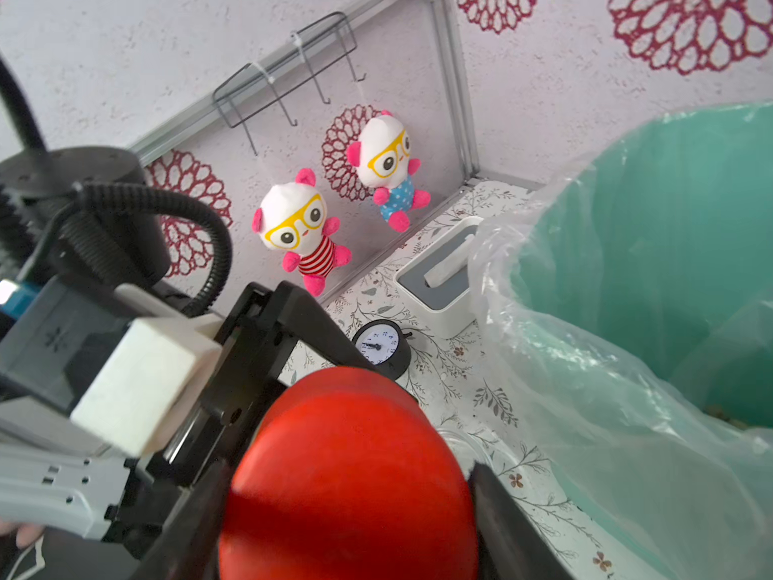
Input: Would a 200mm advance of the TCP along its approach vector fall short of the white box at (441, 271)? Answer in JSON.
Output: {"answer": true}
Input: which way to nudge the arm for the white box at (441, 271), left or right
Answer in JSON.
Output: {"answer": "right"}
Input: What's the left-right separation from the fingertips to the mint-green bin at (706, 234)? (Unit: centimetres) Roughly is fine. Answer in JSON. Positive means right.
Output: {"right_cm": 27}
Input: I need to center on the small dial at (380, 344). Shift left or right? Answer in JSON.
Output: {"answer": "right"}
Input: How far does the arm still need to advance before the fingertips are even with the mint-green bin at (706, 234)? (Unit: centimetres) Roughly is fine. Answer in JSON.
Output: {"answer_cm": 19}
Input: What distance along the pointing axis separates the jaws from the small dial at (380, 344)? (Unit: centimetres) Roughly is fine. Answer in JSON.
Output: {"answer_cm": 36}
